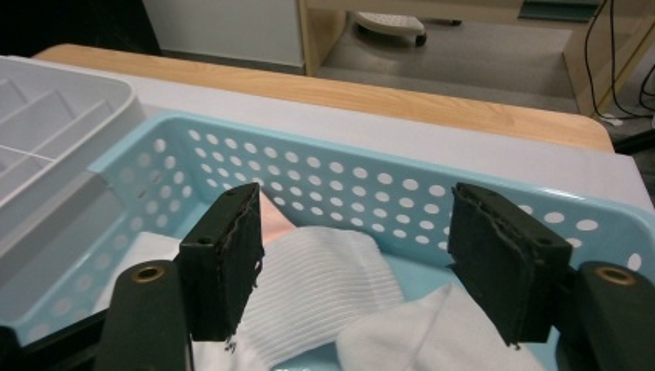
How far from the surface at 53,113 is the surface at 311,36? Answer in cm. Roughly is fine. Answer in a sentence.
Taking depth into account, the surface at 311,36 and the surface at 53,113 are 128 cm apart.
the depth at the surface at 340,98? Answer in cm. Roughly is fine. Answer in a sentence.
The surface at 340,98 appears at a camera distance of 41 cm.
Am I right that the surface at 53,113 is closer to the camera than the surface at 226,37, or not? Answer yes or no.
yes
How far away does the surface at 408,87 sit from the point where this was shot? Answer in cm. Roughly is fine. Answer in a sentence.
The z-distance from the camera to the surface at 408,87 is 146 cm.
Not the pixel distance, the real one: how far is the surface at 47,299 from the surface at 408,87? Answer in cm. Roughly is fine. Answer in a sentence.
The surface at 408,87 lies at a distance from the surface at 47,299 of about 146 cm.
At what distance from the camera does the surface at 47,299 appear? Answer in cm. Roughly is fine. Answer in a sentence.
The depth at the surface at 47,299 is 18 cm.
